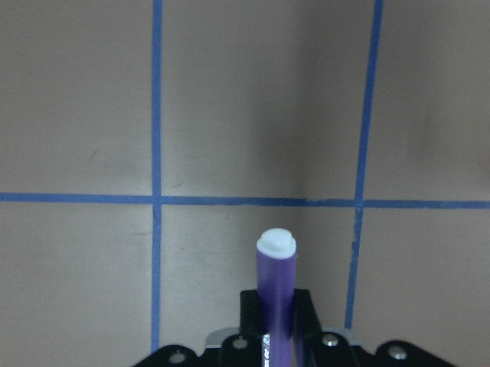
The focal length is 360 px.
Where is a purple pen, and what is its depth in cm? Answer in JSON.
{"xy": [276, 245], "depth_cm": 13.9}
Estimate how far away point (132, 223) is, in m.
0.422
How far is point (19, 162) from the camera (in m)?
0.401
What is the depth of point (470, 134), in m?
0.424
